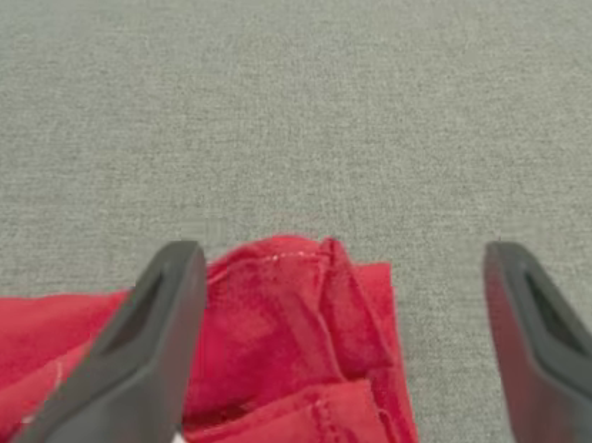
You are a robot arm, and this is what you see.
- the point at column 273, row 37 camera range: 33.0 centimetres
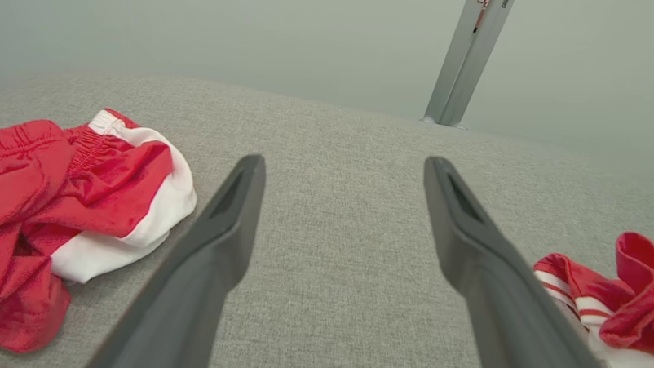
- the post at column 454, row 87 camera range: 72.2 centimetres
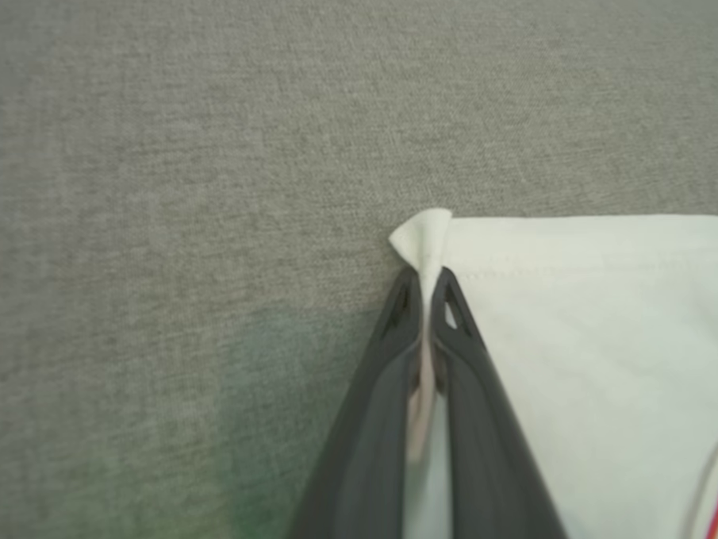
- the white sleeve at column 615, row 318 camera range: 10.0 centimetres
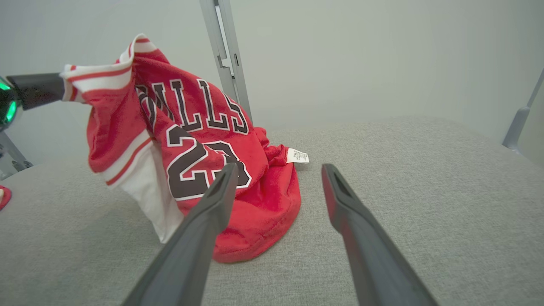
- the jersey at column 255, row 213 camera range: 20.8 centimetres
